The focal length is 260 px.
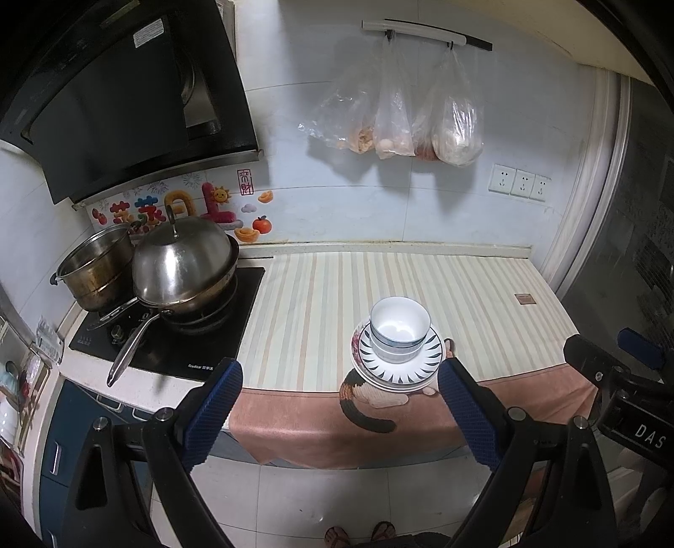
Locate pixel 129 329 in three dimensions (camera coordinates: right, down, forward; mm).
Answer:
(-610, 129, 562)

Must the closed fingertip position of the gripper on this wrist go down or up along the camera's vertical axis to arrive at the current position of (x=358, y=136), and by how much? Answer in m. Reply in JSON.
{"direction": "up", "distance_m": 0.388}

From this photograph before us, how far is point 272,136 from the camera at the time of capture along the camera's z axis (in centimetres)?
59.4

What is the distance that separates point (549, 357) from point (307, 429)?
649 millimetres

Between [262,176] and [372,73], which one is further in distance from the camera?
[262,176]

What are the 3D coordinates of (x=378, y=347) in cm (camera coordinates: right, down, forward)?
(8.0, 12.0, 48.4)

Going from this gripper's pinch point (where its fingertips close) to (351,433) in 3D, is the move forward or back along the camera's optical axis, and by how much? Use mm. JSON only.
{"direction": "forward", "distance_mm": 296}

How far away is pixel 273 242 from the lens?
2.744 ft

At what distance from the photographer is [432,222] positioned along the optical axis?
0.778m

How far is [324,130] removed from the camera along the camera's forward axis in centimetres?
52.3

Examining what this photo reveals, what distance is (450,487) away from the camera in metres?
0.843

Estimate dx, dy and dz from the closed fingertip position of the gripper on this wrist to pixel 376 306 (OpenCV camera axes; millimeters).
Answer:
(78, 7, 373)

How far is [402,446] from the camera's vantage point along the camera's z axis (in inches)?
17.74

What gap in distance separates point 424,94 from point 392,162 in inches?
8.86

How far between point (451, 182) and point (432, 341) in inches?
18.74

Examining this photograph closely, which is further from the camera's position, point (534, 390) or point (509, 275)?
point (509, 275)

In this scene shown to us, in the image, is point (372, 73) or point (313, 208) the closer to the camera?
point (372, 73)

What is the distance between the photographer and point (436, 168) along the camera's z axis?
2.137 ft

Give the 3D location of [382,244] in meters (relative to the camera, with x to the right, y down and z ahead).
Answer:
(0.148, -0.134, 0.829)

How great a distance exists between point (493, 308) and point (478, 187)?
378 mm

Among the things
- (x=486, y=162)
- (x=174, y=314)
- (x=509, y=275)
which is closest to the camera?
(x=174, y=314)

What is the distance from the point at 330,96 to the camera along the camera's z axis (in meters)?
0.460

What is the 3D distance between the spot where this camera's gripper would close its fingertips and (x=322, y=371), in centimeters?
43.0

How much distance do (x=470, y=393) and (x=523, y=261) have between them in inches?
40.24

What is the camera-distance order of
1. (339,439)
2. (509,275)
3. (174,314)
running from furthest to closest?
(509,275) → (174,314) → (339,439)

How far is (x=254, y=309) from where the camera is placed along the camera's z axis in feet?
2.206

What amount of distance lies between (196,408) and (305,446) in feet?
1.542
